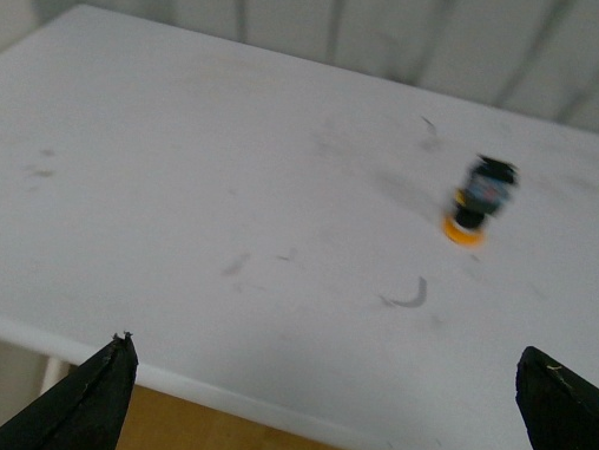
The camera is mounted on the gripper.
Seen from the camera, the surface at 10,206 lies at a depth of 15.6 inches.
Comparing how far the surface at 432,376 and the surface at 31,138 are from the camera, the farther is the surface at 31,138.
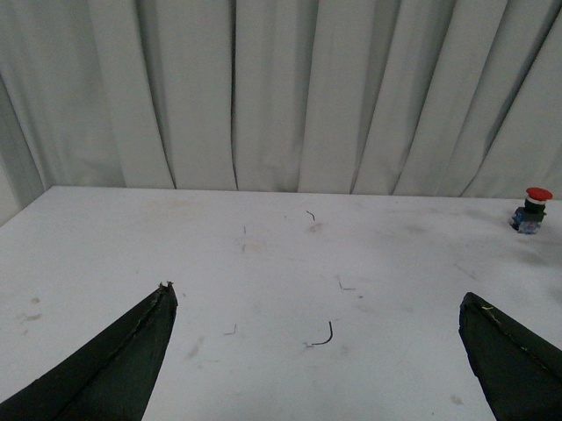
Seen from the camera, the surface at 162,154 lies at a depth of 25.3 inches.
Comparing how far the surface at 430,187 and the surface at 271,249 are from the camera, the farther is the surface at 430,187.
